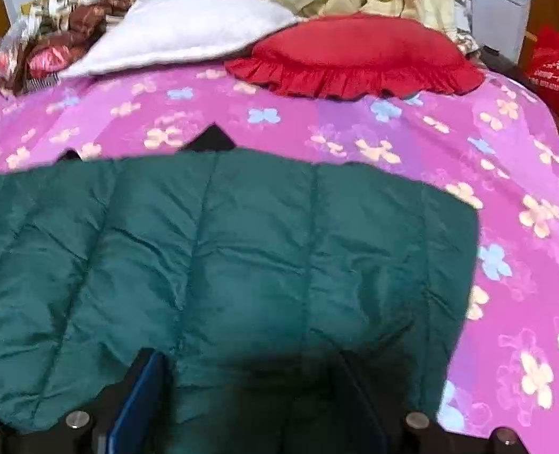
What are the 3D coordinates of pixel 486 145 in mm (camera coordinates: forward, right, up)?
(336, 258, 108)

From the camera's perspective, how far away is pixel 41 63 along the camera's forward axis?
582mm

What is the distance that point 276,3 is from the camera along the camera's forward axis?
23.88 inches

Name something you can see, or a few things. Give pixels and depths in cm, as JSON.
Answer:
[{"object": "red frilled cushion", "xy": [354, 54], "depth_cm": 38.5}]

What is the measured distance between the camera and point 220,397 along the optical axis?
98 millimetres

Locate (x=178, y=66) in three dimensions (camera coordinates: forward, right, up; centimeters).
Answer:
(48.5, -16.1, 27.8)

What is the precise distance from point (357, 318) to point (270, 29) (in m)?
0.453

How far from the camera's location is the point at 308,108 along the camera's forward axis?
36.0cm

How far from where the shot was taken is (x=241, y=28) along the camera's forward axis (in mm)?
451

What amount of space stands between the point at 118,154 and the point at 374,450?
33.1cm

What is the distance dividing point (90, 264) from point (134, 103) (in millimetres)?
347

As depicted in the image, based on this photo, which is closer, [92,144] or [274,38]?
[92,144]

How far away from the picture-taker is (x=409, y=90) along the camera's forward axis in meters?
0.396

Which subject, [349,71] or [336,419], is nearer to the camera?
[336,419]

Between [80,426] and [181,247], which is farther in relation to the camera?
[181,247]

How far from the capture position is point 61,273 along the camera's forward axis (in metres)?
0.117

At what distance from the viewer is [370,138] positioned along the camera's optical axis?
32.0 cm
